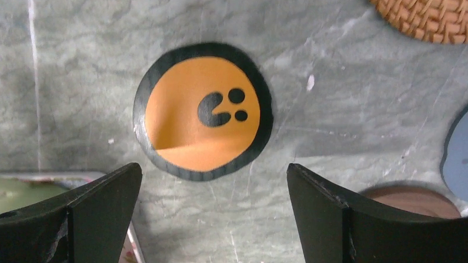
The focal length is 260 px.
**Question:** Is it the brown wooden coaster at [417, 200] or the black-rimmed orange coaster at [203, 117] that's closer to the gripper fingers?
**Answer:** The black-rimmed orange coaster.

**Question:** Where does the blue-grey coaster at [454, 160] sit, left or right, with respect to the gripper?
**Answer:** Right.

**Question:** how far forward along the gripper's axis is the tan woven coaster at [428, 17] relative to the finger tips
**Answer:** Approx. 34 millimetres.

**Question:** Along the direction of approach, how far does the blue-grey coaster at [454, 160] lie ahead of the tips?
**Answer:** Approx. 5 millimetres.

